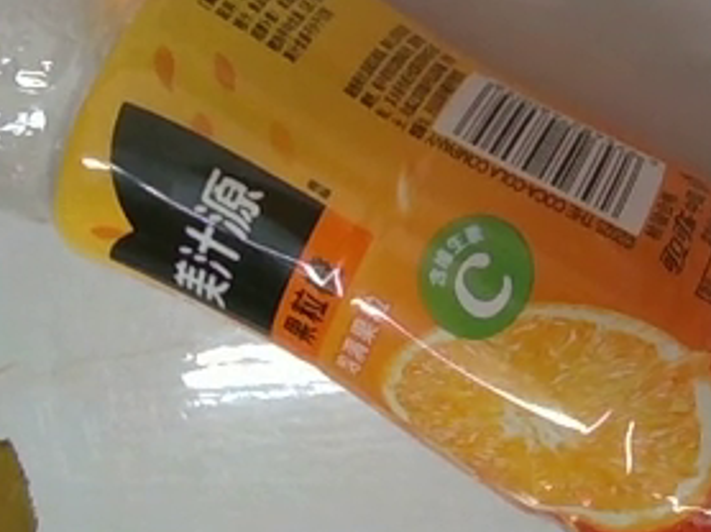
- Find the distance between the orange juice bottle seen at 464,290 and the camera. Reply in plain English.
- The photo places the orange juice bottle seen at 464,290 at a depth of 13.9 cm.
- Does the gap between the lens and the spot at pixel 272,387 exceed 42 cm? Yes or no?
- no
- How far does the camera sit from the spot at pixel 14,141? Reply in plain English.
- The range from the camera to the spot at pixel 14,141 is 15.2 cm.
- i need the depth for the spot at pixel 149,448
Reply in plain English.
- The spot at pixel 149,448 has a depth from the camera of 23.9 cm.
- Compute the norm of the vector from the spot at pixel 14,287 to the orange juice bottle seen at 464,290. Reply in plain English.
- The distance of the spot at pixel 14,287 from the orange juice bottle seen at 464,290 is about 13.2 cm.
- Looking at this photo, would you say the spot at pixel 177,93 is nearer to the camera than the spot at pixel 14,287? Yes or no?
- yes
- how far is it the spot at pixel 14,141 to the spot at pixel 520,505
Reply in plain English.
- The real-world distance between the spot at pixel 14,141 and the spot at pixel 520,505 is approximately 9.1 cm.
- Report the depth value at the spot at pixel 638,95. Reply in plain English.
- The distance between the camera and the spot at pixel 638,95 comes out to 17.7 cm.
